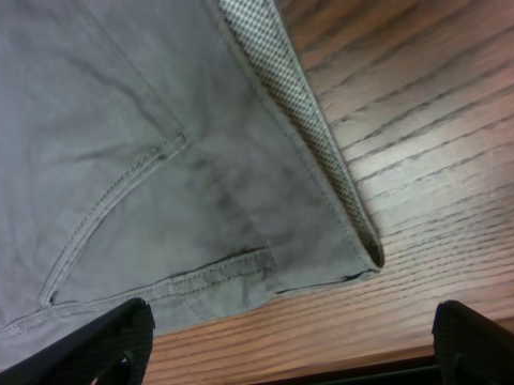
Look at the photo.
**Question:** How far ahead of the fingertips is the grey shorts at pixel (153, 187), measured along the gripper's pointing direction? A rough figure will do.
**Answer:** Measured along the approach axis, the fingertips are short of the grey shorts at pixel (153, 187) by 3 inches.

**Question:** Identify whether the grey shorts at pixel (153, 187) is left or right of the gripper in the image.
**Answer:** To line up with the grey shorts at pixel (153, 187), the gripper must shift left.

